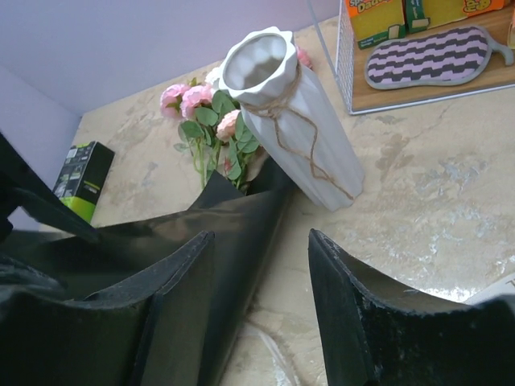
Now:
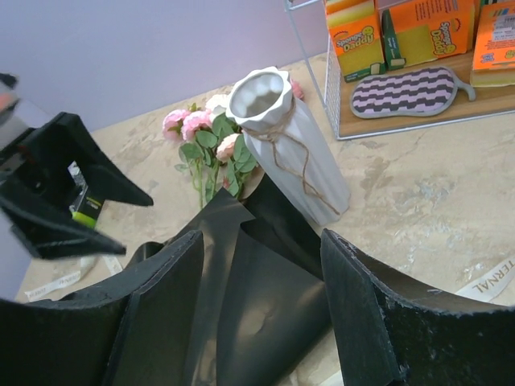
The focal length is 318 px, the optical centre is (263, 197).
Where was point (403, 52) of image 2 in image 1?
[427, 11]
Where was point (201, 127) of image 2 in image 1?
[202, 103]
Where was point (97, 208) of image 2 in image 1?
[96, 192]
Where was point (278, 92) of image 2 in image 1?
[281, 58]
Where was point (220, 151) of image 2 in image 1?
[220, 130]
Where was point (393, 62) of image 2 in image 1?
[414, 23]
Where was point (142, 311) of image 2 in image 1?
on the gripper
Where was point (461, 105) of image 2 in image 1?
[495, 71]
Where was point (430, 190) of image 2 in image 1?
[456, 171]
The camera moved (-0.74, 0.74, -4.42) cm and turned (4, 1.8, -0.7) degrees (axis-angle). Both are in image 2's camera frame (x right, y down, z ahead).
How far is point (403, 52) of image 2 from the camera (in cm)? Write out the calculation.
Match in image 1: (427, 11)
Lens distortion: small
Corrected for the turn = (427, 11) rotated by (-4, -1.8, 0.7) degrees = (411, 44)
Parallax in x = 411 - 403 = 8 px, too small to triangulate
Depth ≈ 50.0 cm
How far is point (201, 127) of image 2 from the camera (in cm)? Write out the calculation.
Match in image 1: (202, 103)
Lens distortion: small
Corrected for the turn = (202, 103) rotated by (-4, -1.8, 0.7) degrees = (194, 125)
Parallax in x = 194 - 201 = -7 px, too small to triangulate
Depth ≈ 63.7 cm
